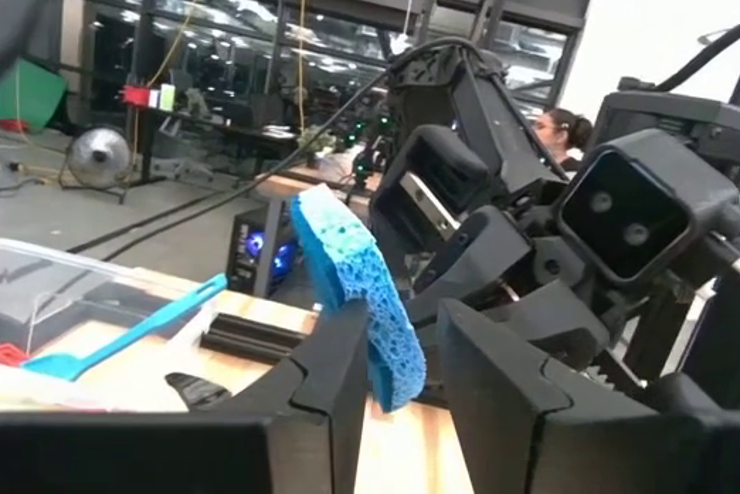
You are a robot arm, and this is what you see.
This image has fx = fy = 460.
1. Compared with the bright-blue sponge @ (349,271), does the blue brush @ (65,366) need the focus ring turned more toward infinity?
Yes
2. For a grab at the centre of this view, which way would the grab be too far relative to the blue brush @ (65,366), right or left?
Right
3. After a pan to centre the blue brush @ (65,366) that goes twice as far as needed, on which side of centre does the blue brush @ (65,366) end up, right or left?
Right
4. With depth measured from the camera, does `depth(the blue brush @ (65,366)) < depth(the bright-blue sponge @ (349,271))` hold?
No
